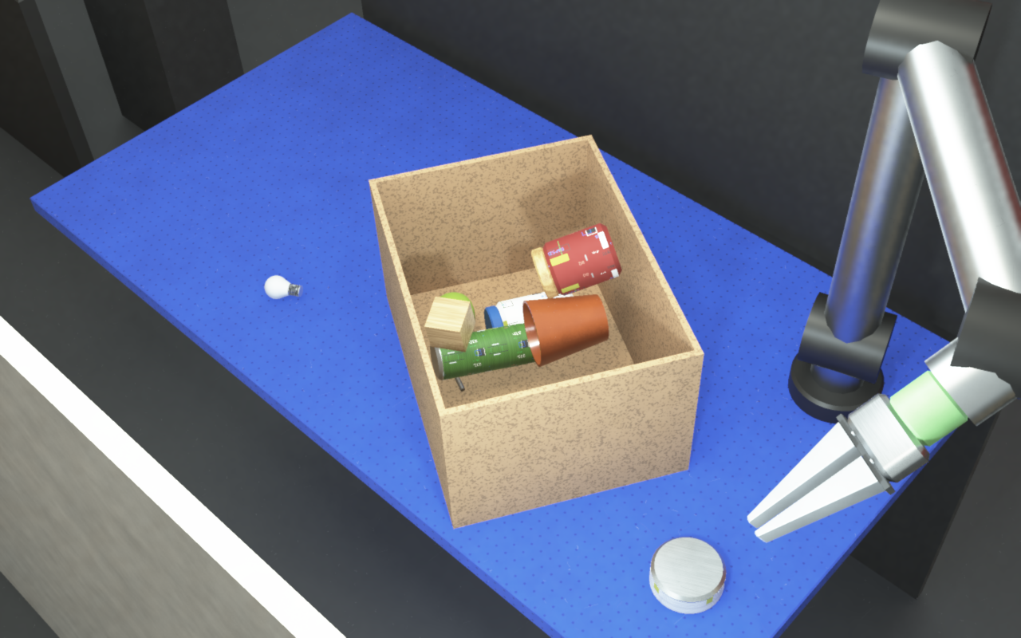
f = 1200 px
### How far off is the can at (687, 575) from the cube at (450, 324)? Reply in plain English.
The vector from the cube at (450, 324) to the can at (687, 575) has a length of 41 centimeters.

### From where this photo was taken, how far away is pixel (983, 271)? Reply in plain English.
Pixel (983, 271) appears at a camera distance of 102 centimeters.

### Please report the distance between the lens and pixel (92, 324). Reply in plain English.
The camera is separated from pixel (92, 324) by 255 centimeters.

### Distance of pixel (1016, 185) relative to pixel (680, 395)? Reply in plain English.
The 3D distance between pixel (680, 395) and pixel (1016, 185) comes to 49 centimeters.

